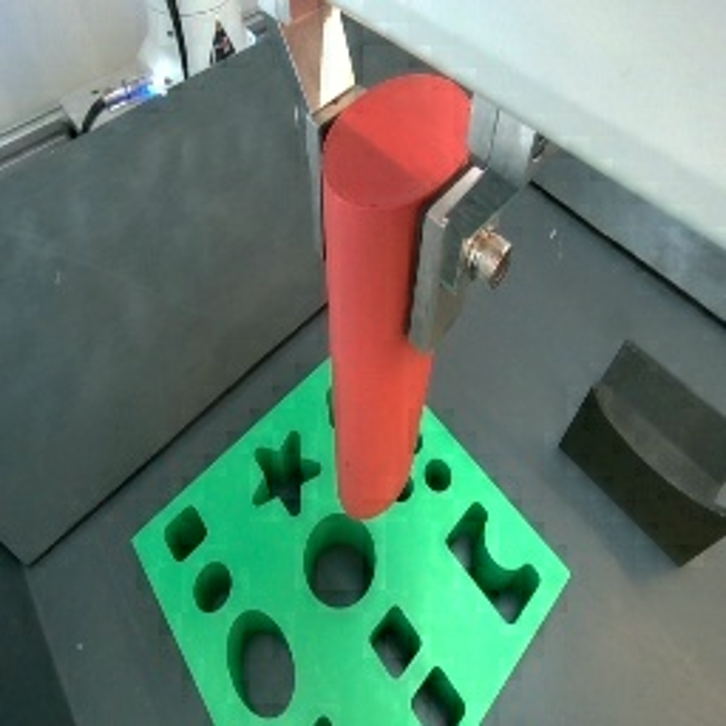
Q: distance from the long smooth red-orange peg at (378,341) to the surface at (611,398) (inches)? Number only.
A: 15.1
Q: What's the camera depth reading for the surface at (517,412) (inches)? Number only.
A: 17.2
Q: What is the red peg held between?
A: The metal gripper fingers
Q: If I'm looking through this camera, how far away is the long smooth red-orange peg at (378,341) (inches)? Number only.
A: 5.6
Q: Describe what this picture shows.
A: A robot gripper holds a long red peg above a green board with holes of various shapes, with a dark block with a curved face off to the right on a grey surface.
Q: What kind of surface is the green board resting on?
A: A flat dark grey surface
